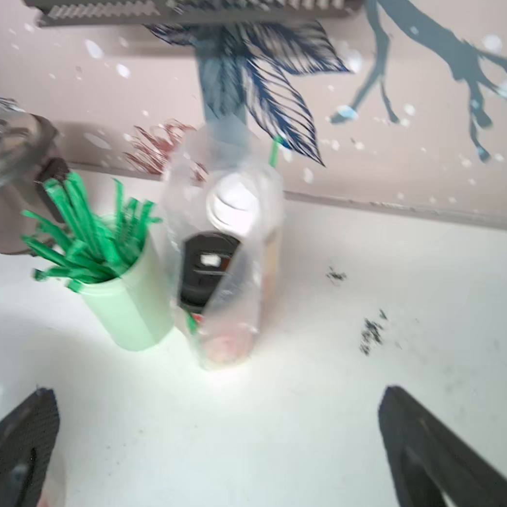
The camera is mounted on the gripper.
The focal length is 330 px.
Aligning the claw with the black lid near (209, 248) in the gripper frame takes 11 millimetres left and 87 millimetres down.
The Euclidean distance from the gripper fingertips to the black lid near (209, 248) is 239 millimetres.
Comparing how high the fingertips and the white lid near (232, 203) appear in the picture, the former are lower.
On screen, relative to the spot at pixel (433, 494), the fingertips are higher.
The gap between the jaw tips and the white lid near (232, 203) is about 280 millimetres.
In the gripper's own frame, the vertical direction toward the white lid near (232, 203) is down.
